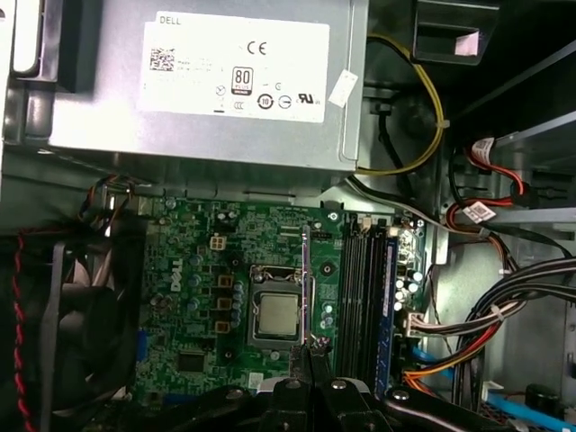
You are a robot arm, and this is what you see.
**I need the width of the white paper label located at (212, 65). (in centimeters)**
Best guess: 4.3cm.

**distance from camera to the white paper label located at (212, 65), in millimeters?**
I'd say 149mm.

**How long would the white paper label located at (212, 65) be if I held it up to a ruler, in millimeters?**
It comes to about 77mm.

